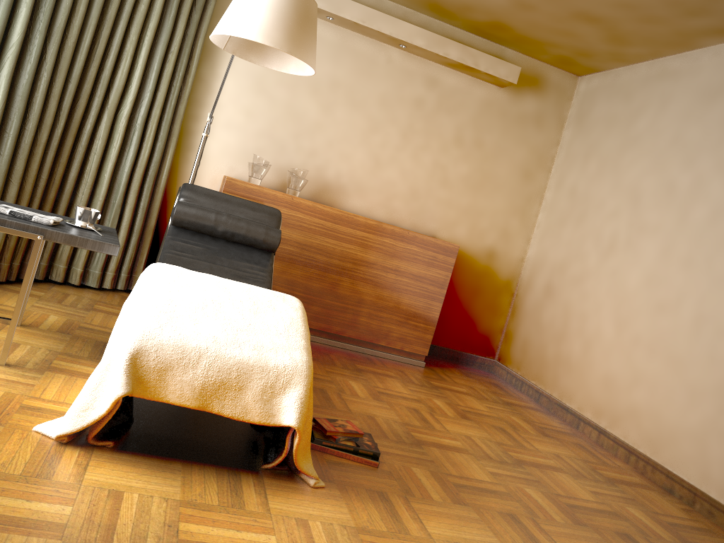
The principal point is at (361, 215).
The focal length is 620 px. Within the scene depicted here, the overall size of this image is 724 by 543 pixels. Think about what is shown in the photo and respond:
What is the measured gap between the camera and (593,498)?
273 centimetres

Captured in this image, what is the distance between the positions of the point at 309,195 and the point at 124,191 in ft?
4.25

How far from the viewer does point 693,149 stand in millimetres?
3654

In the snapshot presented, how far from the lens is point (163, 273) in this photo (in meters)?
2.22

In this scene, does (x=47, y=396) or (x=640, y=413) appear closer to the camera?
(x=47, y=396)

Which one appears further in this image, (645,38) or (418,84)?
(418,84)

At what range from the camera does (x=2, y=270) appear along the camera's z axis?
3.30 m

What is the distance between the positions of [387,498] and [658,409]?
6.46 ft

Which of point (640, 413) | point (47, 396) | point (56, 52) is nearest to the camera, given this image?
point (47, 396)

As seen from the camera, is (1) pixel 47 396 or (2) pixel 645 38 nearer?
(1) pixel 47 396

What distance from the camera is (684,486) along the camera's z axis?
308cm

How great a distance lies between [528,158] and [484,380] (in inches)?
69.3

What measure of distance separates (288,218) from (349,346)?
3.21ft

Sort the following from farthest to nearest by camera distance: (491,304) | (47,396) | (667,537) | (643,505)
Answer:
(491,304), (643,505), (667,537), (47,396)

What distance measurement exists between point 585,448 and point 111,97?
133 inches

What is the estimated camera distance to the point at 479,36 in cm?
478

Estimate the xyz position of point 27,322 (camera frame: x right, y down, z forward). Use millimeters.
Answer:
(-1519, 485, 2839)

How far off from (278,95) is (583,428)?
2.98m

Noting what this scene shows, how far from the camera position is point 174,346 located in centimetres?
191

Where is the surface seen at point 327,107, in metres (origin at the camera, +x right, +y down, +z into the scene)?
(-0.25, -0.78, 4.52)

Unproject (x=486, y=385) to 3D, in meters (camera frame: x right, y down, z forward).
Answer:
(0.88, 1.20, 4.41)

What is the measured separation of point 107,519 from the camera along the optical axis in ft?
5.02

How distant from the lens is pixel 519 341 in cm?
479
